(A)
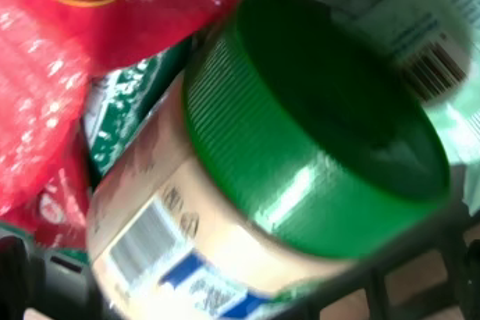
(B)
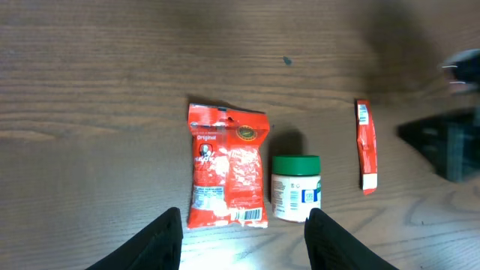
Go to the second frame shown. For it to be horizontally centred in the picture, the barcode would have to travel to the left.
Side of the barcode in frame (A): left.
